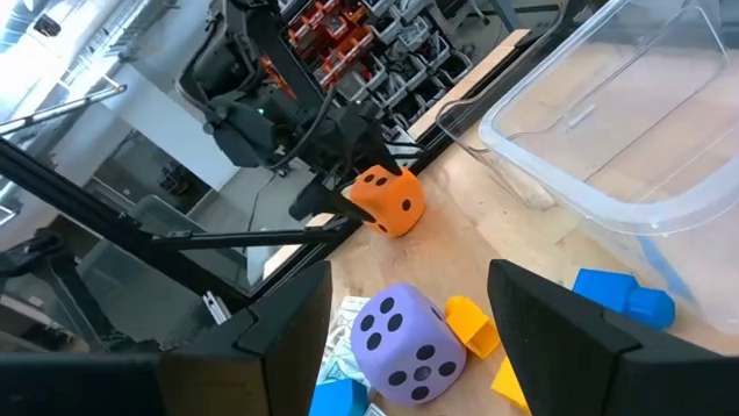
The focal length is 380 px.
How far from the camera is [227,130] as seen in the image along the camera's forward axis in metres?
0.407

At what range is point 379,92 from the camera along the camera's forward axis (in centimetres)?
216.6

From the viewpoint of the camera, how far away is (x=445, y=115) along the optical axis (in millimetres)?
599

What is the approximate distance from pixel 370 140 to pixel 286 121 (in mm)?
124

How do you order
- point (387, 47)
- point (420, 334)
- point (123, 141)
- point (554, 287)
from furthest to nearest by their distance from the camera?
point (123, 141), point (387, 47), point (420, 334), point (554, 287)

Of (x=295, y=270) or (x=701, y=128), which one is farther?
(x=295, y=270)

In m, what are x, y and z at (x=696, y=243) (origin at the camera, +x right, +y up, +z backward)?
(0.163, -0.018, -0.184)

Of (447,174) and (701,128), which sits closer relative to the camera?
(701,128)

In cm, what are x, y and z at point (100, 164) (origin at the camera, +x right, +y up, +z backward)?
(-326.8, 52.9, -455.5)

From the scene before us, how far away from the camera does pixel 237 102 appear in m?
0.402

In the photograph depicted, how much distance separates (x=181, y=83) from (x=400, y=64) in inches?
74.43

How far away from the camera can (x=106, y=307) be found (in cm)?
115.1

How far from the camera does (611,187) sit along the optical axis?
1.173ft

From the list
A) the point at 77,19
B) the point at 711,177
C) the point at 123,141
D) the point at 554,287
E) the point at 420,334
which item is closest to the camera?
the point at 554,287

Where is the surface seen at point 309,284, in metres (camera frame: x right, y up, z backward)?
(-0.014, -0.017, -0.086)

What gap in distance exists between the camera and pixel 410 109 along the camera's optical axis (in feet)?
7.270

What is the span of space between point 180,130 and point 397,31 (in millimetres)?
3820

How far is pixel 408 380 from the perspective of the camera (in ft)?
1.053

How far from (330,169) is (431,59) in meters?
1.895

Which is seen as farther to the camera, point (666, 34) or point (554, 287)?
point (666, 34)

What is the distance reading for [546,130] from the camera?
0.331 metres

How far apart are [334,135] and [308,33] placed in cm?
183.8

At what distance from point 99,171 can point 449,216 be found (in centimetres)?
530.4
